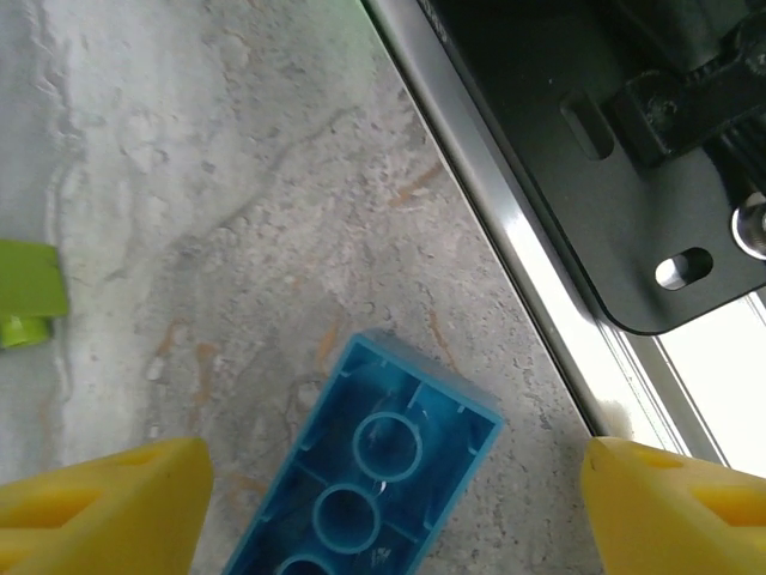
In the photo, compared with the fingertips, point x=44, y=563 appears lower.
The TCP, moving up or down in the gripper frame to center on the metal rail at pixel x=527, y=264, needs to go 3.1 centimetres up.
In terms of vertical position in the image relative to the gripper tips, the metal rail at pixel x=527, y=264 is further up.
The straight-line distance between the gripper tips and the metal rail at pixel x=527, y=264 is 5.2 centimetres.
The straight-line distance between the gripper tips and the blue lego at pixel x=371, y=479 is 0.5 centimetres.
